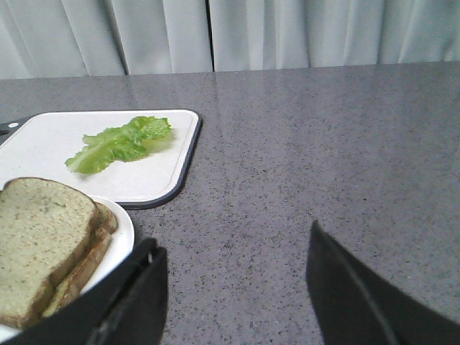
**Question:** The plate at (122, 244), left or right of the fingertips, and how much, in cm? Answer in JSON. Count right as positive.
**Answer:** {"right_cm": -11.1}

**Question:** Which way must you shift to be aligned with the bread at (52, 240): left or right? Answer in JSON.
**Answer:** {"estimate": "left"}

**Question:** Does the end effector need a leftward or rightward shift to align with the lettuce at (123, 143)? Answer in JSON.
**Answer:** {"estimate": "left"}

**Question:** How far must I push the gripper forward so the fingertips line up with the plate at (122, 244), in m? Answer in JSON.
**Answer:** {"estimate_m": 0.210}

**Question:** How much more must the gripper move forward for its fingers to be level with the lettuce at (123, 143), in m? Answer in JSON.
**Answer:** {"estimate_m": 0.381}

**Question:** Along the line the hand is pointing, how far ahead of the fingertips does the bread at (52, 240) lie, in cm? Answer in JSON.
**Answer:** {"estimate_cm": 17.8}

